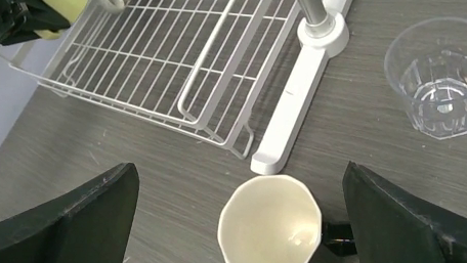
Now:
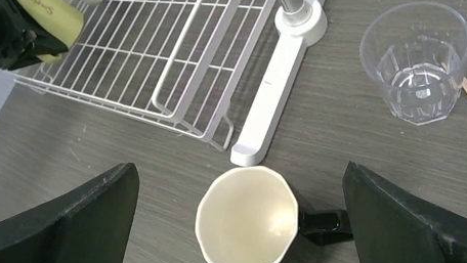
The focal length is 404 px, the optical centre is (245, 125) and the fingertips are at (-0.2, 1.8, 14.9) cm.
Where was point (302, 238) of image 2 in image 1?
[324, 248]
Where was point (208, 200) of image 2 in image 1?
[231, 207]
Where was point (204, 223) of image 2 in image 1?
[226, 230]
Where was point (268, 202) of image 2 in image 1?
[290, 211]
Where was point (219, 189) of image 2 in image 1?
[242, 197]
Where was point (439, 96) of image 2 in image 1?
[462, 112]
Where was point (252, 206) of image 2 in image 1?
[274, 214]
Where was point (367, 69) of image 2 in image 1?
[391, 81]
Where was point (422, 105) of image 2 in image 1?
[445, 120]
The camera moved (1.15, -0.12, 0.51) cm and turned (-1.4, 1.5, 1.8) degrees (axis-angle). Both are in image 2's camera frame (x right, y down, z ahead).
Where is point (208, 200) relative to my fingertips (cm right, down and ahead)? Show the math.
Same point in image 1: (231, 207)
Lens distortion: small
With the camera's turn undone = (231, 207) rotated by (1.4, -1.5, -1.8) degrees = (223, 197)
Disparity in x = 223 - 208 = 15 px
Pixels from centre = 223 - 245 = -22 px
Depth = (focal length * move right - pixels from centre * move ahead) / disparity = (404 * 1.15 - (-22) * 0.51) / 15 = (464.6 - (-11.22)) / 15 = 475.82 / 15 = 31.7 cm
Right of the camera = (x - centre x) * depth / focal length = (208 - 245) * 31.7 / 404 = -2.9 cm
Down from the camera = (y - centre y) * depth / focal length = (200 - 125) * 31.7 / 404 = 5.9 cm
From the fingertips = (right, down, depth) - fingertips = (-2.9, 5.9, 31.7) - (-0.2, 1.8, 14.9) = (-2.7, 4.1, 16.8) cm
Between the fingers? no
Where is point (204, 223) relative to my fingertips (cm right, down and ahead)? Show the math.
Same point in image 1: (226, 230)
Lens distortion: small
With the camera's turn undone = (226, 230) rotated by (1.4, -1.5, -1.8) degrees = (219, 220)
Disparity in x = 219 - 204 = 15 px
Pixels from centre = 219 - 245 = -26 px
Depth = (focal length * move right - pixels from centre * move ahead) / disparity = (404 * 1.15 - (-26) * 0.51) / 15 = (464.6 - (-13.26)) / 15 = 477.86 / 15 = 31.9 cm
Right of the camera = (x - centre x) * depth / focal length = (204 - 245) * 31.9 / 404 = -3.2 cm
Down from the camera = (y - centre y) * depth / focal length = (223 - 125) * 31.9 / 404 = 7.7 cm
From the fingertips = (right, down, depth) - fingertips = (-3.2, 7.7, 31.9) - (-0.2, 1.8, 14.9) = (-3.0, 5.9, 17.0) cm
Between the fingers? no
